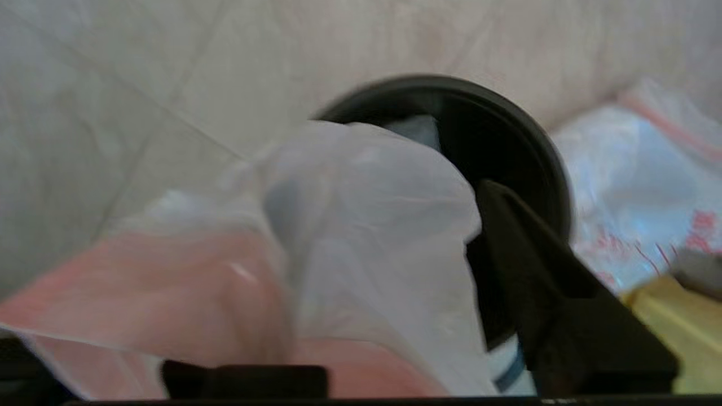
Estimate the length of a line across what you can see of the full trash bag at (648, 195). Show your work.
True size ≈ 25.8 cm
Opposite edges: (629, 91), (662, 273)
Apparent size = √((662 − 629)² + (273 − 91)²) = 185 px
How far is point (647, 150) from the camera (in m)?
0.427
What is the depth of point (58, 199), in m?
0.536
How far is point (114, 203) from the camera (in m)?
0.541
